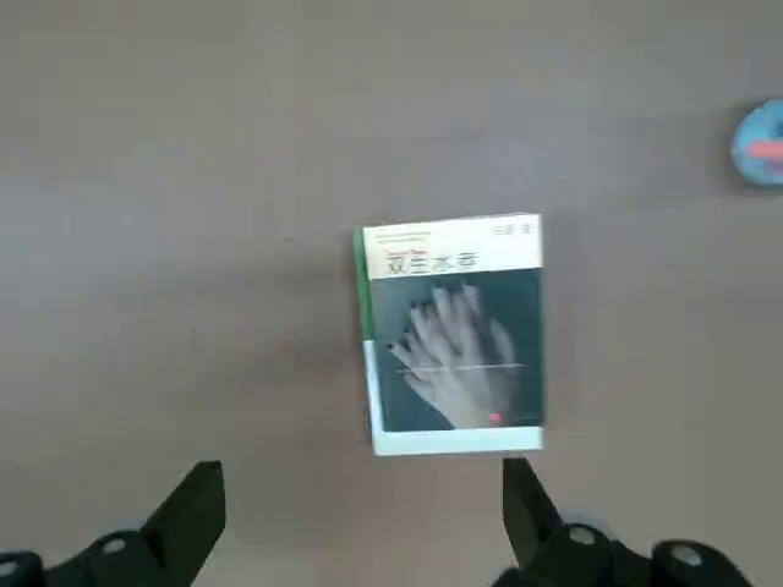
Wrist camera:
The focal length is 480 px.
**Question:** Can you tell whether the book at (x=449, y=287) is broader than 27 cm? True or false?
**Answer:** false

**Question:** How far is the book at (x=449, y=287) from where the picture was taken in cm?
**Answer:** About 46 cm from the camera.

